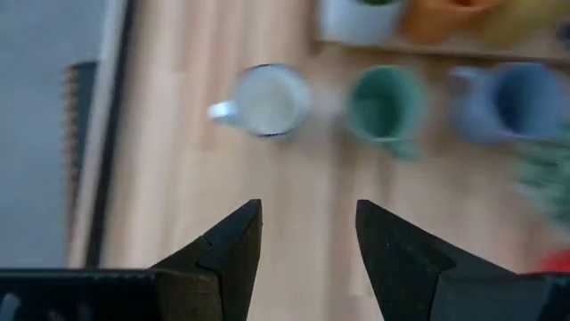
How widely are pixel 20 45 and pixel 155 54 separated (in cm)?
152.0

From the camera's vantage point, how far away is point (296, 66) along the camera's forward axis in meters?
0.432

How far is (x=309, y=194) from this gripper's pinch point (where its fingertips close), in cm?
30.9

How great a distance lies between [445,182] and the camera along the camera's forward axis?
41.1cm

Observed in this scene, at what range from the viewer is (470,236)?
40.3 cm

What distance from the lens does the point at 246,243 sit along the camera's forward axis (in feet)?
0.257

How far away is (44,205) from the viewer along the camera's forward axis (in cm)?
132.3

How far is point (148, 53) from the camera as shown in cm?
44.3

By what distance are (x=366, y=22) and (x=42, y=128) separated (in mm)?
1624

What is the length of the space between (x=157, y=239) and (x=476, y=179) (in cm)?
46.8

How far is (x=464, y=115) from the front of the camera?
397 mm

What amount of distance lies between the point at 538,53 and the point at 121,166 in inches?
23.61

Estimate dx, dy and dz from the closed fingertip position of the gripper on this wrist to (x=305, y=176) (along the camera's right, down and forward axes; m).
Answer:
(0.016, 0.000, 0.309)

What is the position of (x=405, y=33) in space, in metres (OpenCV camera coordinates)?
(0.157, -0.172, 0.379)

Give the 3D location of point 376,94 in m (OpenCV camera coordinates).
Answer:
(0.121, -0.092, 0.389)

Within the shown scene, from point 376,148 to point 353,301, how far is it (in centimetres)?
21.9

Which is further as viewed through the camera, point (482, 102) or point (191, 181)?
point (191, 181)

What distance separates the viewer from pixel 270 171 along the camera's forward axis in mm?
421

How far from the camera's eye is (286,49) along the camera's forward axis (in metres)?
0.435

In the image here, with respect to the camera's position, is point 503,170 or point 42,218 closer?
point 503,170

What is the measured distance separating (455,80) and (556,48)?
11.8cm

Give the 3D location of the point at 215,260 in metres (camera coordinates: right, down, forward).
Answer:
(-0.016, 0.021, 0.063)

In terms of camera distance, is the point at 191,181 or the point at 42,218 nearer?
the point at 191,181

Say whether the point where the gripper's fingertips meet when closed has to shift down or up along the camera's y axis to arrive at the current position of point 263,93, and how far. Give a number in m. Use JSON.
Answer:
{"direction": "up", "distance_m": 0.098}

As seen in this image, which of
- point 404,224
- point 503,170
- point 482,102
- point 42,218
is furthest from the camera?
point 42,218

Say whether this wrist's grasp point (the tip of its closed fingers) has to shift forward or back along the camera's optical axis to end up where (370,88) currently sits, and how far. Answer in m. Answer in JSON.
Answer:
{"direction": "forward", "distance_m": 0.252}

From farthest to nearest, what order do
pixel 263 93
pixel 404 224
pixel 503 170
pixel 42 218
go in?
pixel 42 218 → pixel 503 170 → pixel 263 93 → pixel 404 224
